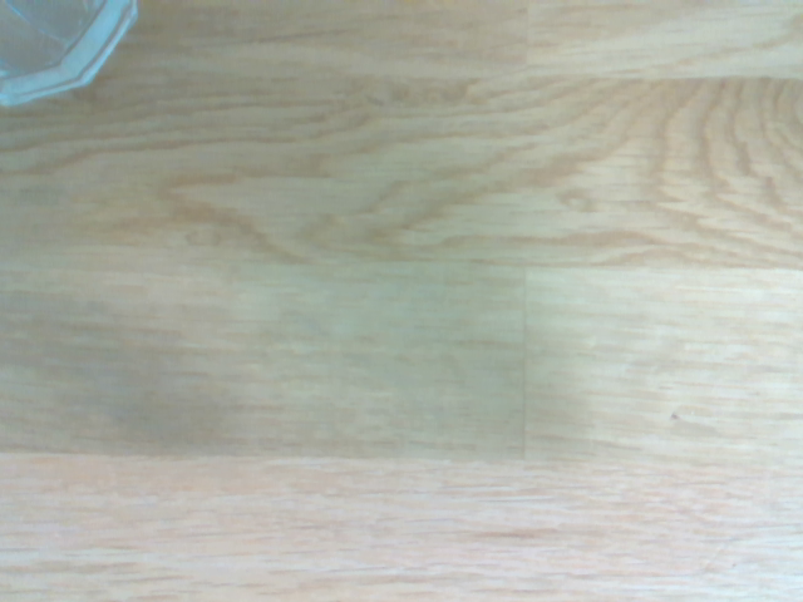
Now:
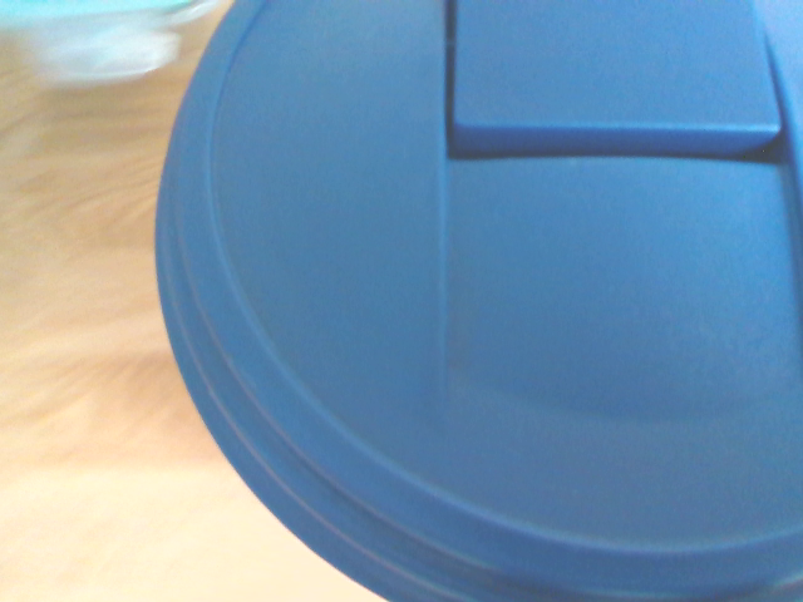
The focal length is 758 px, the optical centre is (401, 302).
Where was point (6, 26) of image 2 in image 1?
out of view
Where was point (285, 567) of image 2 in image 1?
out of view
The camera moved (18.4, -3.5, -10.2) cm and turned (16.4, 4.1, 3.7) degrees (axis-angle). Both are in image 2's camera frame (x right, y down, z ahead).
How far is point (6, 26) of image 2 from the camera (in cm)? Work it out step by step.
Match in image 1: out of view, so can't triangulate
Estimated depth ≈ 38.4 cm
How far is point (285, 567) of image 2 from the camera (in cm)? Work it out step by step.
Match in image 1: out of view, so can't triangulate
Estimated depth ≈ 30.7 cm
